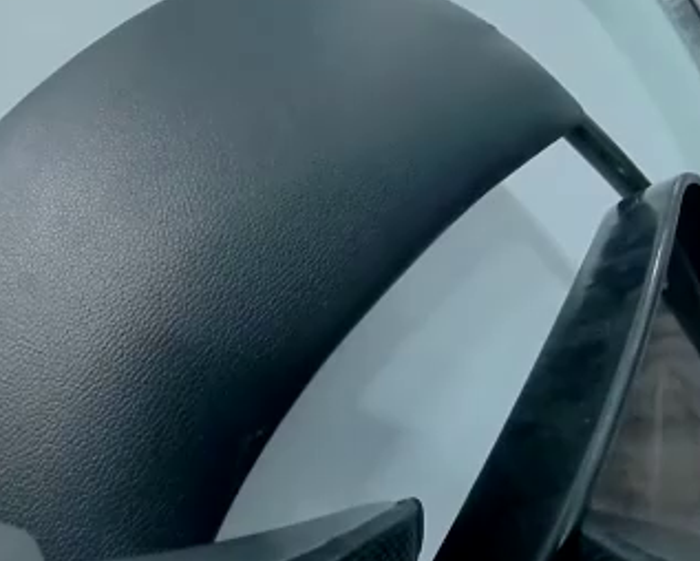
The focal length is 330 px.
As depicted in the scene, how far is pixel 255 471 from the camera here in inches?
7.22

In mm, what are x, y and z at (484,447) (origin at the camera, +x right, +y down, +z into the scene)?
(95, 127, 217)

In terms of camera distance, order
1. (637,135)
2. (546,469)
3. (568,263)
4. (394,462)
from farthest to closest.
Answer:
(637,135) → (568,263) → (394,462) → (546,469)

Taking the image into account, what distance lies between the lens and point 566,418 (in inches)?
2.85

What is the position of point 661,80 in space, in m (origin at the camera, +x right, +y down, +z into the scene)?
(0.608, -0.491, 0.481)

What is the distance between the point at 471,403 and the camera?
0.731 ft

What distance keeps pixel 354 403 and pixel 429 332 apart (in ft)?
0.23

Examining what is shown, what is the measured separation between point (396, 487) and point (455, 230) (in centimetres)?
19.2

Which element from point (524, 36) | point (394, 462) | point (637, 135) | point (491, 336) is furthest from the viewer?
point (637, 135)

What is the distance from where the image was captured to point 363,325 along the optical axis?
219 mm

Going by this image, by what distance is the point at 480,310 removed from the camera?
0.795ft

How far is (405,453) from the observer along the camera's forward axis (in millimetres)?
203

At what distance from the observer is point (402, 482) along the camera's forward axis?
0.20 m

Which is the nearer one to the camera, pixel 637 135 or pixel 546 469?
pixel 546 469

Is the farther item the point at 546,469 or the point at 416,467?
the point at 416,467

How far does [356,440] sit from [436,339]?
0.288ft

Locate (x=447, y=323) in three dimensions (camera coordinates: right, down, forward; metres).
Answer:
(0.068, 0.030, 0.233)

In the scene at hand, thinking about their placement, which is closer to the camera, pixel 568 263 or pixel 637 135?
pixel 568 263

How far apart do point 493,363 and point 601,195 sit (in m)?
0.27

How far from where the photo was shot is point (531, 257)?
0.878ft

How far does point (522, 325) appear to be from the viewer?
249 millimetres

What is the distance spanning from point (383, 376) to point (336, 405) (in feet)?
0.11

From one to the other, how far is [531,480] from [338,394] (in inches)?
5.82
